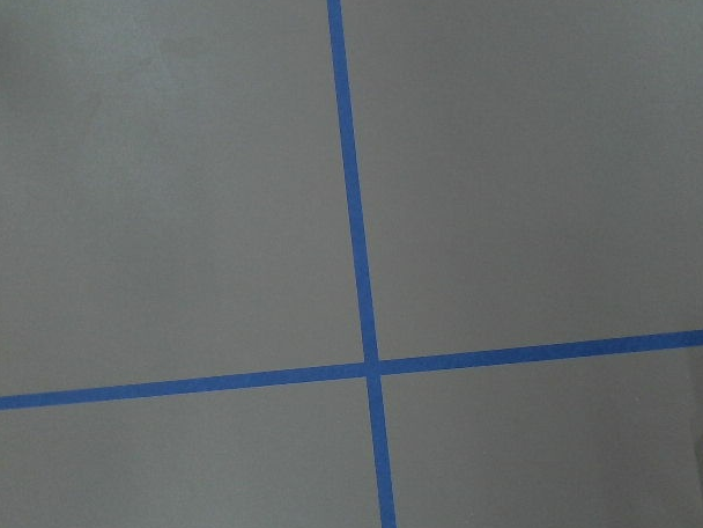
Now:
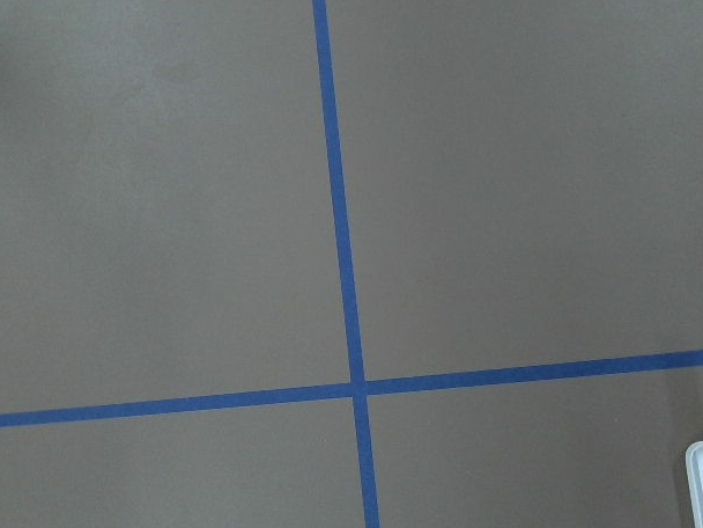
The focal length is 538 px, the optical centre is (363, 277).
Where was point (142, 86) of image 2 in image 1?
[149, 60]
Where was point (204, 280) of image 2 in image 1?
[213, 259]
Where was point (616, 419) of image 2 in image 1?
[637, 399]
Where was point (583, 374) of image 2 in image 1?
[603, 353]
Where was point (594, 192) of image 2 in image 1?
[614, 167]
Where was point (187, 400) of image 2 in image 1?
[196, 381]
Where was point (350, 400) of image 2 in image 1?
[364, 380]
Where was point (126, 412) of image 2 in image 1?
[133, 394]
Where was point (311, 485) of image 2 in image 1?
[324, 467]
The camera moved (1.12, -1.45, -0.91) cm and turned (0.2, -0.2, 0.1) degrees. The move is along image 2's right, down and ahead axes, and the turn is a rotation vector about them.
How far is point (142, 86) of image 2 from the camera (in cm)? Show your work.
Same point in image 1: (149, 60)
Lens distortion: small
Corrected for the turn = (149, 60) rotated by (-0.2, 0.2, -0.1) degrees = (151, 63)
Shift in y = 63 - 86 = -23 px
Pixels from centre = 63 - 277 = -214 px
Depth = (focal length * move down - pixels from centre * move ahead) / shift = (538 * (-1.45) - (-214) * (-0.91)) / (-23) = (-780.1 - 194.74) / (-23) = -974.84 / (-23) = 42.4 cm
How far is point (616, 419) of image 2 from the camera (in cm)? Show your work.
Same point in image 1: (637, 399)
Lens distortion: small
Corrected for the turn = (637, 399) rotated by (-0.2, 0.2, -0.1) degrees = (640, 401)
Shift in x = 640 - 616 = 24 px
Pixels from centre = 640 - 363 = 277 px
Depth = (focal length * move right - pixels from centre * move ahead) / shift = (538 * 1.12 - 277 * (-0.91)) / 24 = (602.56 - (-252.07)) / 24 = 854.63 / 24 = 35.6 cm
